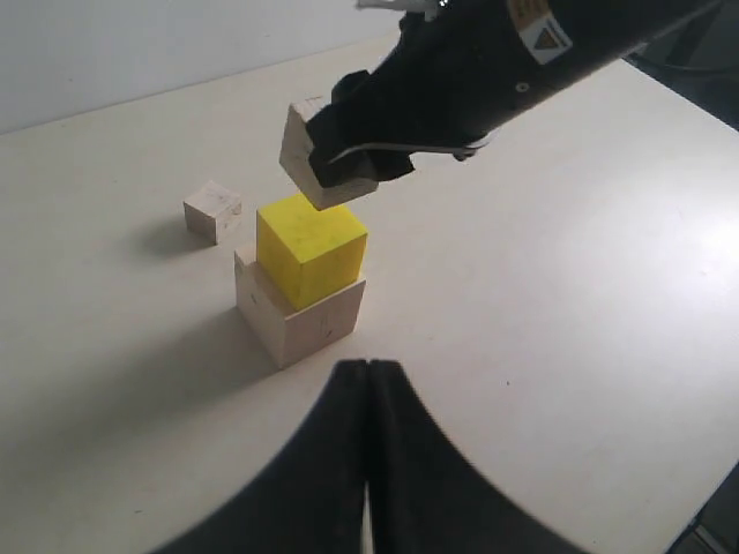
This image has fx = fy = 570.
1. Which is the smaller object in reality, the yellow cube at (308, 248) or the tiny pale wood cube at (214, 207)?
the tiny pale wood cube
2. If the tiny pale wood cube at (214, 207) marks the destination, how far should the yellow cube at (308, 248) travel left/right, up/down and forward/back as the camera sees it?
0.106 meters to the left, then 0.041 meters up, then 0.146 meters forward
